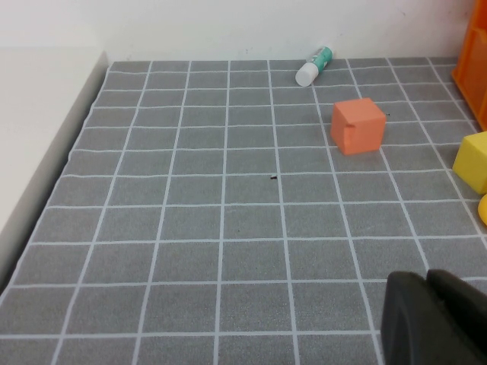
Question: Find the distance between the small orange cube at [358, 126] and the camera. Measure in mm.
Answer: 417

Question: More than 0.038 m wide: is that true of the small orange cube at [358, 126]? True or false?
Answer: True.

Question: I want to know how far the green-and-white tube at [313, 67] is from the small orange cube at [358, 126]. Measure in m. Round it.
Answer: 0.14

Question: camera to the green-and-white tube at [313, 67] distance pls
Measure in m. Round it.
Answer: 0.53

